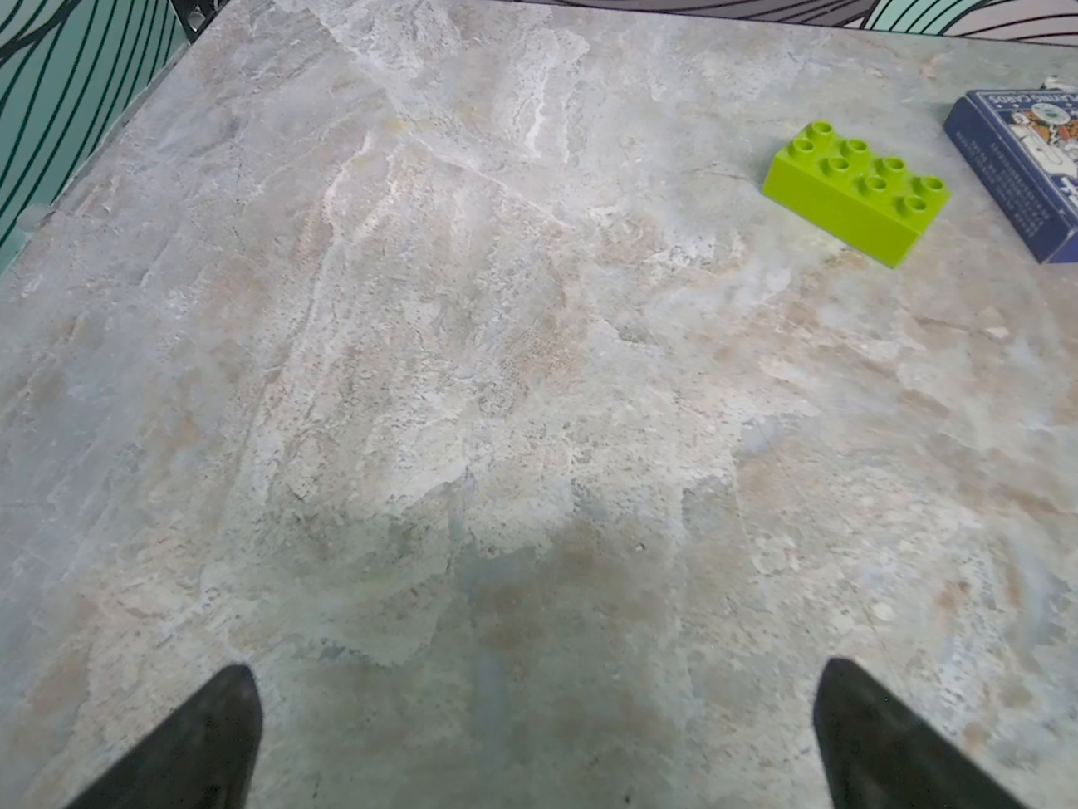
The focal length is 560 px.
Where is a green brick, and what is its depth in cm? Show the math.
Location: (858, 194)
Endpoints: (782, 150), (926, 229)
Apparent size = sqrt((926 - 782)^2 + (229 - 150)^2) = 164 px
Real size: about 6.4 cm
Depth = focal length * real size / apparent size = 560 * 6.4 / 164 = 21.9 cm
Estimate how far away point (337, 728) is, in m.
0.146
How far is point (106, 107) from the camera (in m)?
0.335
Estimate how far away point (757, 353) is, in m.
0.211
